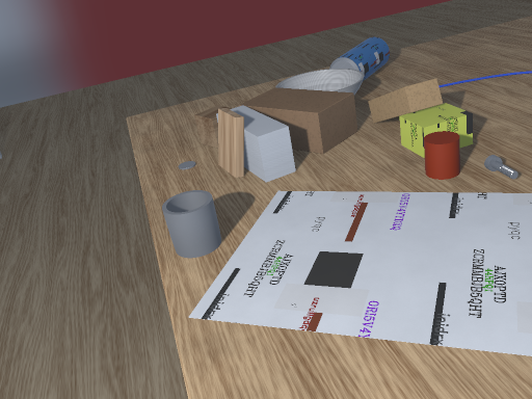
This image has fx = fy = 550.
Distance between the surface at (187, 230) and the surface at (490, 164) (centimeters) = 30.3 centimeters
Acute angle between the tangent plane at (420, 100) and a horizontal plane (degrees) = 68 degrees
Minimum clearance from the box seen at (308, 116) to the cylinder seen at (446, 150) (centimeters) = 13.2 centimeters
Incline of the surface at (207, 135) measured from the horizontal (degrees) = 90 degrees
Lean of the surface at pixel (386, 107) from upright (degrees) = 0 degrees
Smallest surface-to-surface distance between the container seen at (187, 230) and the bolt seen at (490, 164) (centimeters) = 27.1 centimeters
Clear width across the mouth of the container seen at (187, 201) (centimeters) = 3.9 centimeters
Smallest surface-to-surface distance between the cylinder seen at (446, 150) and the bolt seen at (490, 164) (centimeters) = 2.3 centimeters
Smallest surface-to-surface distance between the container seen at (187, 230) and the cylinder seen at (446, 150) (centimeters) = 21.9 centimeters
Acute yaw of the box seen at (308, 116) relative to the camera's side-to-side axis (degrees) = 41 degrees
